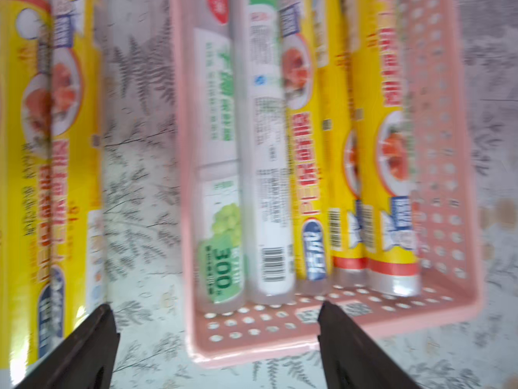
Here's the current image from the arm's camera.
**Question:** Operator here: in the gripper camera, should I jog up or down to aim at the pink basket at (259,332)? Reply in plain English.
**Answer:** Down, in its own frame.

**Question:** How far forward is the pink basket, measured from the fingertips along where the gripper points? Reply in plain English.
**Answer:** 59 mm forward.

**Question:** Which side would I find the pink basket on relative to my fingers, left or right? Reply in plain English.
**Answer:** Confirmed: right.

